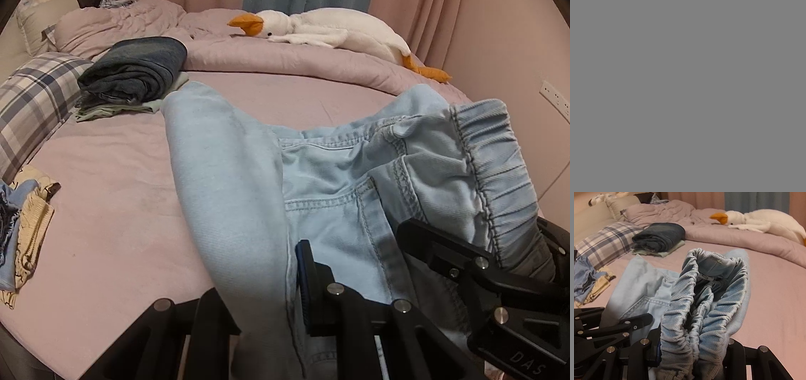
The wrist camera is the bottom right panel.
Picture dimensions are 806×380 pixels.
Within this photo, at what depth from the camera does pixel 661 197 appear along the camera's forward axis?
4.118 ft

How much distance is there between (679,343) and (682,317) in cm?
1.7

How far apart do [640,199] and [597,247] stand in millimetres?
876

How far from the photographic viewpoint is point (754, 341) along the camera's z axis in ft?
0.597

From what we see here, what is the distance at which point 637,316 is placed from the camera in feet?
0.460

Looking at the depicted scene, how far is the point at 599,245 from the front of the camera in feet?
1.500

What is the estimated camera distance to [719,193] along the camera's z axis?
39.01 inches

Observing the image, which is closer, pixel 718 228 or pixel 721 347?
pixel 721 347

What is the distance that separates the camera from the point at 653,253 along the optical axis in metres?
0.519

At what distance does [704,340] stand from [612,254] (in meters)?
0.665

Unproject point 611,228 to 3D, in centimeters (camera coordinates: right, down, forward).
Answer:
(-49.3, -37.0, 55.2)

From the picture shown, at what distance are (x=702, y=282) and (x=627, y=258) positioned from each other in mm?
578

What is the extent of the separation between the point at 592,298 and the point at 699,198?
4.753 ft

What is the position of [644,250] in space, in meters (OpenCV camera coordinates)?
(-0.225, -0.181, 0.534)

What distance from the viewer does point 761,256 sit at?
44.9cm

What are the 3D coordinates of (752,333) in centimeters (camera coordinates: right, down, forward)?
(12.6, 9.4, 19.6)

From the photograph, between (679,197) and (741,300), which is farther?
(679,197)

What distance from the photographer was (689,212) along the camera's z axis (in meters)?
1.030

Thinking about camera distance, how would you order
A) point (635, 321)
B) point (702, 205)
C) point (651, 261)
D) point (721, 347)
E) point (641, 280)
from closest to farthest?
point (721, 347) < point (635, 321) < point (641, 280) < point (651, 261) < point (702, 205)

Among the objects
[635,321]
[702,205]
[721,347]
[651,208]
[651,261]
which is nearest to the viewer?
[721,347]

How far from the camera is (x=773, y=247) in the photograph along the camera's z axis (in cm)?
43.6

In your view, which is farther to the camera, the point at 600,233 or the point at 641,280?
the point at 600,233

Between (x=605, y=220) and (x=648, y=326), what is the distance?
1083 mm
